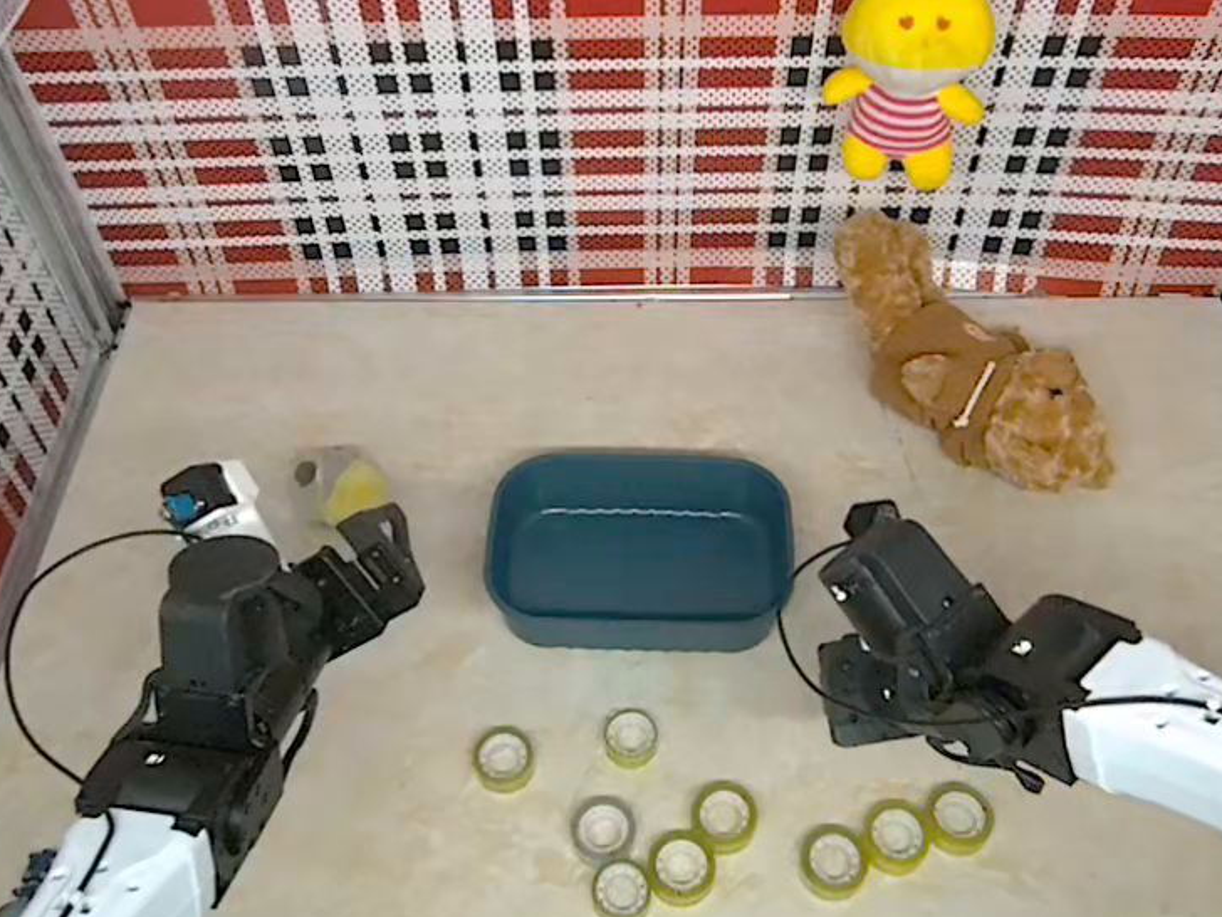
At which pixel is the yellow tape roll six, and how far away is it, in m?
(682, 865), 0.879 m
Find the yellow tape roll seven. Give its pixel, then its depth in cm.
(835, 864), 87.7 cm
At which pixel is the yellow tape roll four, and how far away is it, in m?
(724, 815), 0.904 m
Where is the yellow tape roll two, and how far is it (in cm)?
(630, 738), 93.9 cm
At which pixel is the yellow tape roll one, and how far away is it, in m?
(502, 759), 0.924 m
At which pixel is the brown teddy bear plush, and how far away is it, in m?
(1007, 408), 1.037 m
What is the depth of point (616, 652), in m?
0.988
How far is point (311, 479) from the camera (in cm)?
103.7
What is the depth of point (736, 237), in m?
1.263
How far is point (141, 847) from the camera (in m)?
0.556
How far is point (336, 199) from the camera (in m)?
1.207
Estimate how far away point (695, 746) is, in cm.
94.2
